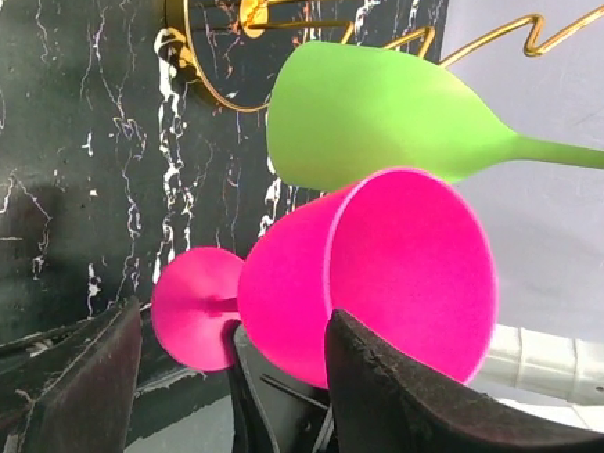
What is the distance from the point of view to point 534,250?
0.82 m

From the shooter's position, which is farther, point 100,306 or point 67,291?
point 100,306

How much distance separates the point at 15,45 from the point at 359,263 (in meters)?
0.24

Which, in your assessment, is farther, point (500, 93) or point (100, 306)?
point (500, 93)

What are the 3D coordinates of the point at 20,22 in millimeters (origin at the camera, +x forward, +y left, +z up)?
(305, 166, 120)

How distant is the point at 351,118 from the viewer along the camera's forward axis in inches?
10.57

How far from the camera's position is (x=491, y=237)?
85.4cm

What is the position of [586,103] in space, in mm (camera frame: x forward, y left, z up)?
(761, -370, 161)

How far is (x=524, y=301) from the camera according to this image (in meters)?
0.84

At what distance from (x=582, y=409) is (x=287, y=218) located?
1.232 feet

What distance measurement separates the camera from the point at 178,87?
0.42 meters

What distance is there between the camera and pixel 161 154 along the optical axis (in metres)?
0.42

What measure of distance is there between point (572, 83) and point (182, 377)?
2.079 feet

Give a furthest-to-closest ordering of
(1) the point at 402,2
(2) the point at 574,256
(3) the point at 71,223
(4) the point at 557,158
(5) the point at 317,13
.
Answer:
1. (2) the point at 574,256
2. (1) the point at 402,2
3. (5) the point at 317,13
4. (3) the point at 71,223
5. (4) the point at 557,158

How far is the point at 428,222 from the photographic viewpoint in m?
0.23

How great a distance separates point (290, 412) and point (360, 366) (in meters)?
0.24

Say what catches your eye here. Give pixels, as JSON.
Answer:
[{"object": "pink glass", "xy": [385, 270]}]

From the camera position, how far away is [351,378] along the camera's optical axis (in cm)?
11.3
